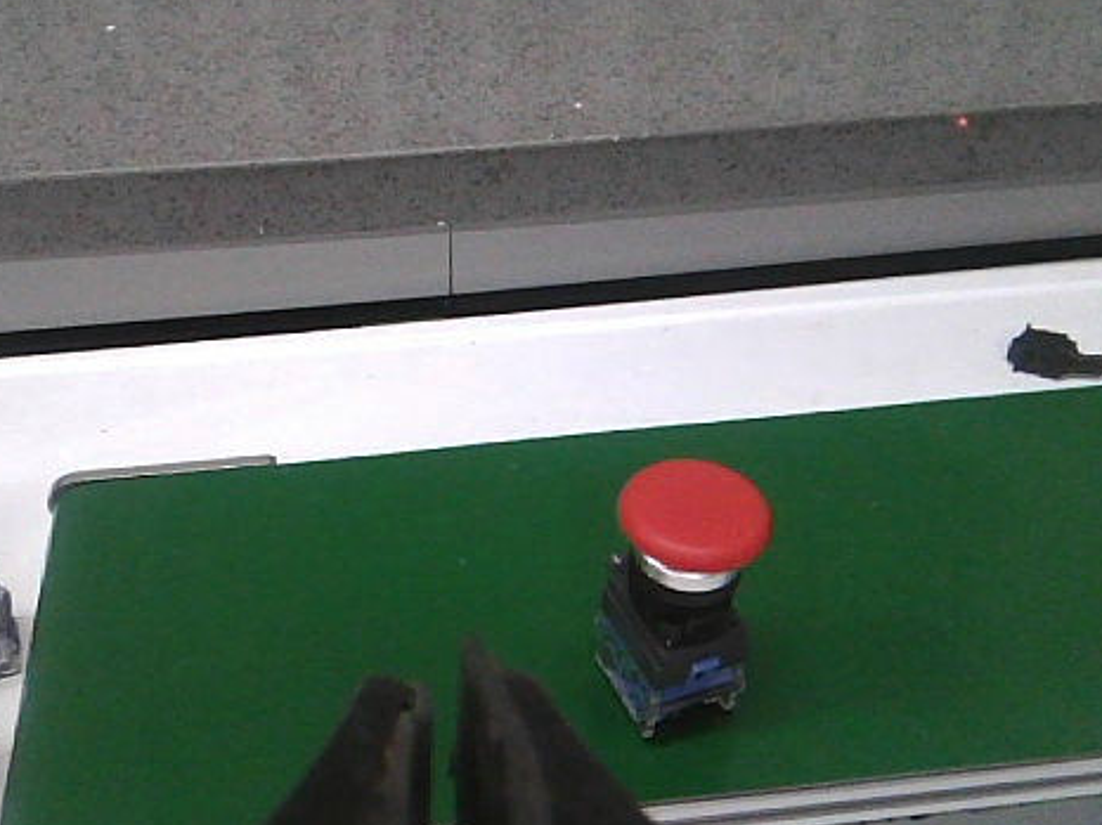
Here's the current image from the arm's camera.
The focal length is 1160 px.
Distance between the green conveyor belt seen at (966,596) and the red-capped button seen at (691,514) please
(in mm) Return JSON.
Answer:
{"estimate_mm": 125}
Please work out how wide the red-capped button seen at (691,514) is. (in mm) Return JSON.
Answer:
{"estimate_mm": 38}
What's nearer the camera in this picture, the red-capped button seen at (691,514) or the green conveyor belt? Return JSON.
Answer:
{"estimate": "red-capped button"}
